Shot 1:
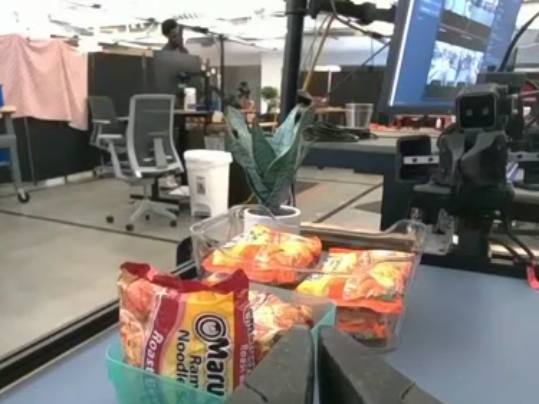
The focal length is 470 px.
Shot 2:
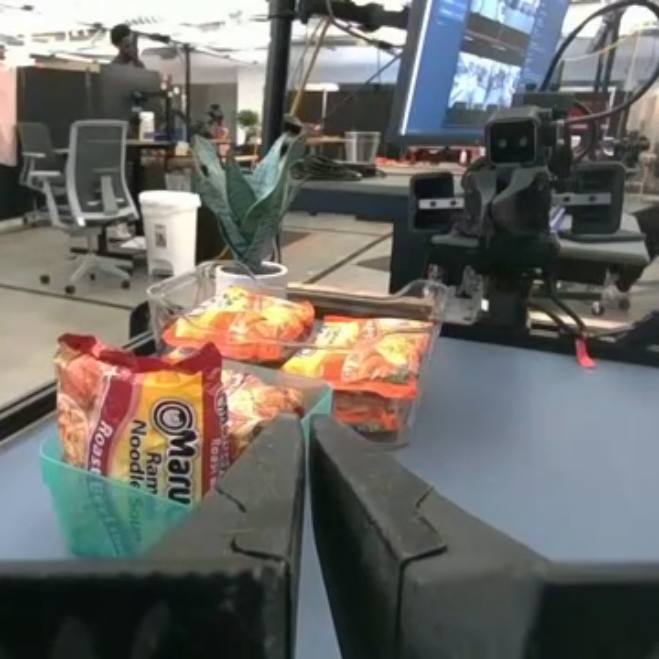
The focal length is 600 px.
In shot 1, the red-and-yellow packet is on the left.
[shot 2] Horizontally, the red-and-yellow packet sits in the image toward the left.
